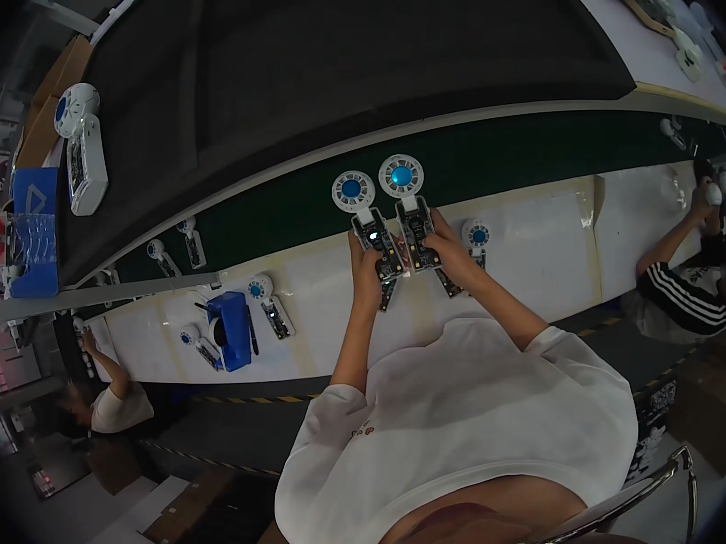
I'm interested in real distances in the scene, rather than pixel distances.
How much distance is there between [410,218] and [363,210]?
0.07 m

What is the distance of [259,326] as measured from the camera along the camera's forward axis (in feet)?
2.29

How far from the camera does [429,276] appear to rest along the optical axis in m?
0.59

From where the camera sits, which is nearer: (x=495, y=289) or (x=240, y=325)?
(x=495, y=289)

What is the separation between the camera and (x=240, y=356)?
26.46 inches

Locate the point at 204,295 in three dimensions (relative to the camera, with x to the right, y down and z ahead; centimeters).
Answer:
(-46.5, 7.1, 72.4)

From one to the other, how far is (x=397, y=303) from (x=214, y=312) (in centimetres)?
44.5

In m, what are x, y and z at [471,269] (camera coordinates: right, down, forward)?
(0.144, -0.003, 0.353)

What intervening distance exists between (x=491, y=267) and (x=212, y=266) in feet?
2.43

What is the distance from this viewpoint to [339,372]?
0.43 meters

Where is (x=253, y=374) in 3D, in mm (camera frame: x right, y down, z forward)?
(-316, 300, 728)

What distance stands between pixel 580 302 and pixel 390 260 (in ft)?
1.79

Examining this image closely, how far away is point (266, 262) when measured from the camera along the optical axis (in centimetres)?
68.1

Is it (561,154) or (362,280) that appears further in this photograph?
(561,154)

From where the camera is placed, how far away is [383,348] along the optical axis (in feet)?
2.07

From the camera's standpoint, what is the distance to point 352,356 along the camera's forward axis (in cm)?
42.1

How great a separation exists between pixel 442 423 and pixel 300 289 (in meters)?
0.50

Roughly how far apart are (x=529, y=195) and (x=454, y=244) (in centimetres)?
35.5

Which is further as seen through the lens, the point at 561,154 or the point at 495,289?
the point at 561,154

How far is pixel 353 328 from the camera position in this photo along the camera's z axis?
41.4 cm

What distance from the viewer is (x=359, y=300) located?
0.40 meters
